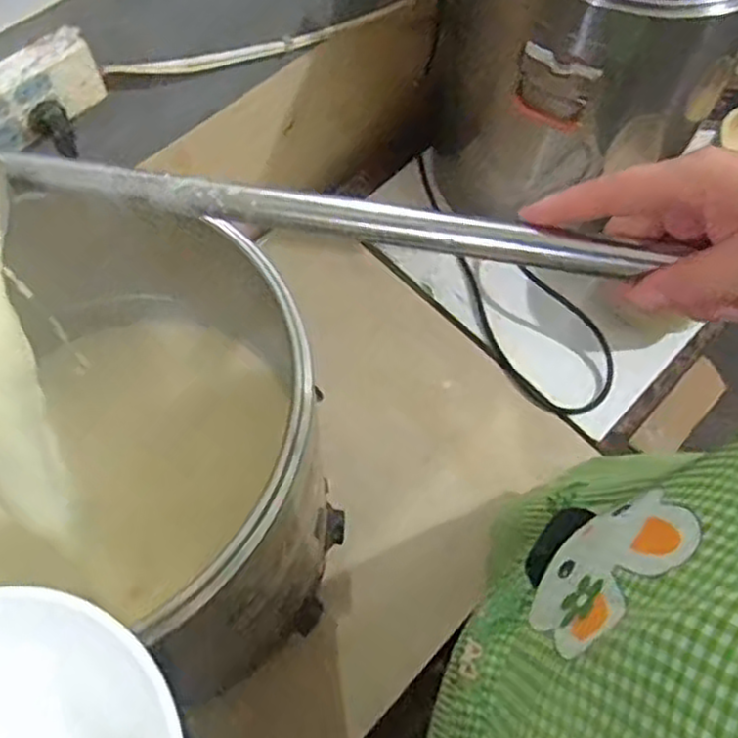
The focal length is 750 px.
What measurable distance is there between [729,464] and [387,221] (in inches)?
7.61

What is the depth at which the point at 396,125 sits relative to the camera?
119.7 cm

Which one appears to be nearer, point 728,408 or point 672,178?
point 672,178

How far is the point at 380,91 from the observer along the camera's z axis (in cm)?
114.8

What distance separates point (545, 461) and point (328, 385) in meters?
0.324

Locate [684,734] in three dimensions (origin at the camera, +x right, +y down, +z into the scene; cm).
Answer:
(9.2, 10.4, 22.9)

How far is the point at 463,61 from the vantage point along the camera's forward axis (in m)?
1.069

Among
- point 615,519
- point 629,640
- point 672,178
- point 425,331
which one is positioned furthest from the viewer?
point 425,331

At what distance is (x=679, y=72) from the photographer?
104.1 cm

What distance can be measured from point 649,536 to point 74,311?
60.5 cm

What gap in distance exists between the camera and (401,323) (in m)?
1.056

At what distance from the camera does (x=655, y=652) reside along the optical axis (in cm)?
25.0

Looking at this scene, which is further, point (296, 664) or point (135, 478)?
point (296, 664)

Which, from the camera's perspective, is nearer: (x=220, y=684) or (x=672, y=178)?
(x=672, y=178)

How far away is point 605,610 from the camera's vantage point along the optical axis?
0.307 metres

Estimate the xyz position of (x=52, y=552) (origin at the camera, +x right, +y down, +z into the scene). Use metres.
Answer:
(-0.285, 0.161, 0.708)

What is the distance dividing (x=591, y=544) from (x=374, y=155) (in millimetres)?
1001

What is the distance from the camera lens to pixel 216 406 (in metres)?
0.796

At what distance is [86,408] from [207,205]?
0.420 metres

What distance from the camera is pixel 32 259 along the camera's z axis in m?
0.717

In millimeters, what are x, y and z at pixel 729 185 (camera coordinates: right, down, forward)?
(156, -80, 309)

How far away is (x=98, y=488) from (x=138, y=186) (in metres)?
0.420

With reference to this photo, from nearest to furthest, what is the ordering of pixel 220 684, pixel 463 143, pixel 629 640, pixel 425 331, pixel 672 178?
pixel 629 640
pixel 672 178
pixel 220 684
pixel 425 331
pixel 463 143
